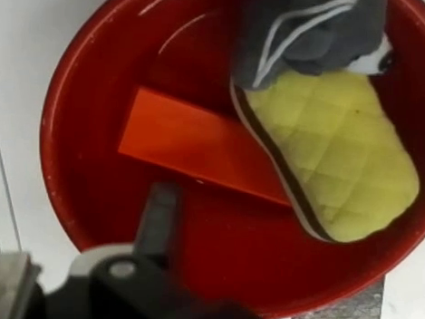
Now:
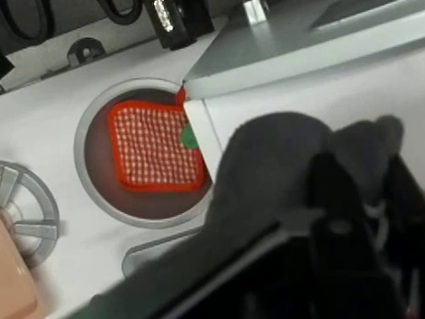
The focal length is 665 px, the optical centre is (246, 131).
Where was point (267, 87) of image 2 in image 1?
out of view
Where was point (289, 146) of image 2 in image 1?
moved
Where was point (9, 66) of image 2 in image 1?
out of view
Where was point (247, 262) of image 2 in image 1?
on the gripper
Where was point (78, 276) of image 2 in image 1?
out of view
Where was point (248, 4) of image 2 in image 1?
out of view
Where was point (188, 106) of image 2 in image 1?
out of view
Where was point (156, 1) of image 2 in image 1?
out of view
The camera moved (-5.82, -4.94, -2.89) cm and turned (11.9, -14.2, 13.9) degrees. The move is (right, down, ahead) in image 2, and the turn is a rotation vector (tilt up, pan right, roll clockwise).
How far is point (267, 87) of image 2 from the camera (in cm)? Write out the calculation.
Same point in image 1: out of view, so can't triangulate
Depth by eye ≈ 29.7 cm
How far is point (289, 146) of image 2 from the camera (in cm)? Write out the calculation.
Same point in image 1: it moved, so can't triangulate
Depth by eye ≈ 15.5 cm
